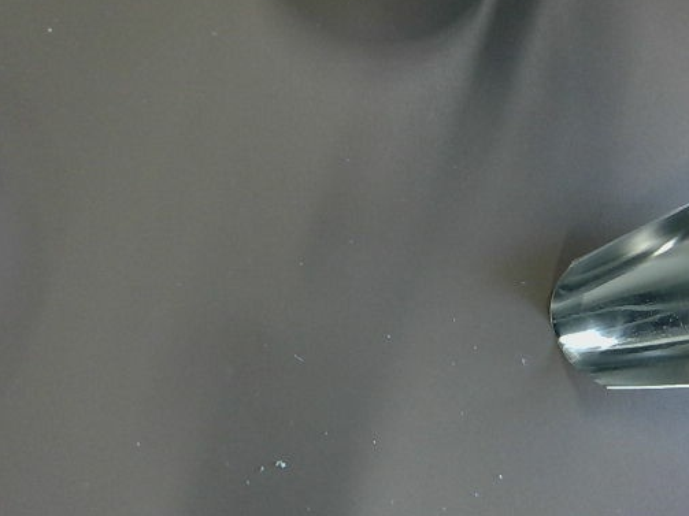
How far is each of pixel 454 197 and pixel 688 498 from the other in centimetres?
20.6

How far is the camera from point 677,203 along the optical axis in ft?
1.139

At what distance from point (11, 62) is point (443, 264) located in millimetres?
276

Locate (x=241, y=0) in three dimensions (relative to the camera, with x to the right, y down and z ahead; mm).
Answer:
(-60, -150, 373)

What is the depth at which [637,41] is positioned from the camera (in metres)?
0.358

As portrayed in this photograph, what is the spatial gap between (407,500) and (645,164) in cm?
22.8

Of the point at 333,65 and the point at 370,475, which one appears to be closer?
the point at 370,475

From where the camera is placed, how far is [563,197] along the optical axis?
351 millimetres

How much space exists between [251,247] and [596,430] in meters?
0.214

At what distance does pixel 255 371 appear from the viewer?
35.0cm

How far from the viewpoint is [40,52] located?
1.236 feet

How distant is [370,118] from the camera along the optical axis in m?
0.362

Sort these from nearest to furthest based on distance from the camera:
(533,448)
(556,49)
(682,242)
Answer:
(682,242)
(533,448)
(556,49)

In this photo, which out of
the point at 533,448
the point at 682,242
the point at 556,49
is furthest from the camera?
the point at 556,49

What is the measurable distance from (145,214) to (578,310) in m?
0.245

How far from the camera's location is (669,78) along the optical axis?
35.4 cm

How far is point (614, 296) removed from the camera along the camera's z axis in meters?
0.325

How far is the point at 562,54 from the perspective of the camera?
1.180 feet

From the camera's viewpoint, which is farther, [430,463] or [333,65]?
[333,65]

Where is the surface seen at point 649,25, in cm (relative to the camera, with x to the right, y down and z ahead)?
(17.6, -13.4, 35.8)

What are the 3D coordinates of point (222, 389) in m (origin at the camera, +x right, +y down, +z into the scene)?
(-0.067, 0.072, 0.350)

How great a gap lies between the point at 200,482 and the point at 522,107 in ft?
0.901
